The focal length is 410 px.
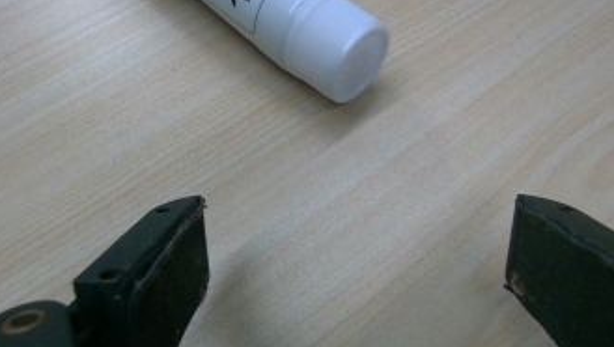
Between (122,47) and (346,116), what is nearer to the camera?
(346,116)

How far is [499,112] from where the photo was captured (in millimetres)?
130

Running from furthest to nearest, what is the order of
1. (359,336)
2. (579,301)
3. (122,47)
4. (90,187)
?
(122,47) > (90,187) > (359,336) > (579,301)

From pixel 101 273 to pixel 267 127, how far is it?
7.9 cm

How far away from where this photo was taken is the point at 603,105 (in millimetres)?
129

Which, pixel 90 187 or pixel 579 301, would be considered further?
pixel 90 187

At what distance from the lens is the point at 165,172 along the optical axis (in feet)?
0.42

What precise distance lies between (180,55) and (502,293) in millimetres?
132

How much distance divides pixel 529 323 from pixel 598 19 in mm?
118

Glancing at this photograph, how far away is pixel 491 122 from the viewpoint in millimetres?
129

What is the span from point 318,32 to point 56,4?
0.12 m

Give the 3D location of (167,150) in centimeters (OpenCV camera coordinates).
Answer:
(-4.5, -0.7, 13.2)

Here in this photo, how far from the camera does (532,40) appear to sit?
0.471 ft

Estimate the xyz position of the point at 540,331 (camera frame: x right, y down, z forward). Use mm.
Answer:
(60, 41, 99)

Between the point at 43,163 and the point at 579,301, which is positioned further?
the point at 43,163

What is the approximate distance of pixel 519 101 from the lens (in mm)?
132

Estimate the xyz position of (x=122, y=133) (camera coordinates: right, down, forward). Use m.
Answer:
(-0.060, -0.013, 0.136)

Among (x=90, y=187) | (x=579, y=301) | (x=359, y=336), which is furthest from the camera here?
(x=90, y=187)

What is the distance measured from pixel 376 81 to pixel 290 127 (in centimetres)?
3.4

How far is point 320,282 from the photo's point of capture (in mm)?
109

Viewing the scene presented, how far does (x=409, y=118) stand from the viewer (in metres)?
0.13

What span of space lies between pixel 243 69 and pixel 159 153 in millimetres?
41

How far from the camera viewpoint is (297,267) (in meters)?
0.11
